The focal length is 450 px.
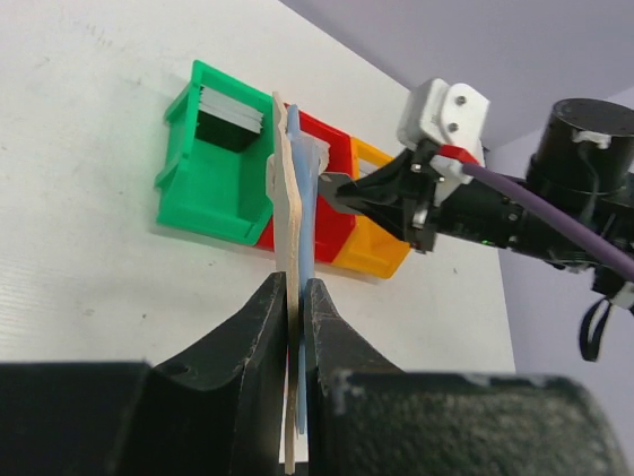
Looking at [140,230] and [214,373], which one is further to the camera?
[140,230]

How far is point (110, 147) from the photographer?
47.6cm

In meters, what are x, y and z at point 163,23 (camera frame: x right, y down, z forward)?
(-0.200, -0.279, 0.569)

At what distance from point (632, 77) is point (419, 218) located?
0.870 meters

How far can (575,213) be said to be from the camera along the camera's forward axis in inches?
11.81

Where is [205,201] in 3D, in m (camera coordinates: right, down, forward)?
(-0.134, -0.043, 0.532)

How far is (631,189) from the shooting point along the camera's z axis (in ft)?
0.958

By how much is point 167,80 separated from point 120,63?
0.189 ft

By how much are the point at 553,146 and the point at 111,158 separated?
0.419m

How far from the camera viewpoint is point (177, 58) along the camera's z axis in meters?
0.568

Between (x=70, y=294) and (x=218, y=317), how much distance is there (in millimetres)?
156

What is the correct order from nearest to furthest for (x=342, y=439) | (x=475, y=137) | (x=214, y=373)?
(x=342, y=439) < (x=214, y=373) < (x=475, y=137)

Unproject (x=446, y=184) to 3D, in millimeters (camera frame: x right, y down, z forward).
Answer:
(87, -35, 297)

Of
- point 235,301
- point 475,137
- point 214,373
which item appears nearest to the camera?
point 214,373

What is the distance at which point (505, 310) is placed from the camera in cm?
94.4

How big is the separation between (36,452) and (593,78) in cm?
110.7

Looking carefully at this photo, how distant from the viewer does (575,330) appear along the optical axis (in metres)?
0.875

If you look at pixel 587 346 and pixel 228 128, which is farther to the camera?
pixel 228 128

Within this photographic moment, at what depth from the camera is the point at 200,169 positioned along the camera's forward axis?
0.542 meters

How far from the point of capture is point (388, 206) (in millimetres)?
384

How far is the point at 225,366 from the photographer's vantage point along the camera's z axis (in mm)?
76

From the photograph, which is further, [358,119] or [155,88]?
[358,119]

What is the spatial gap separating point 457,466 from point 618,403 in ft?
3.201
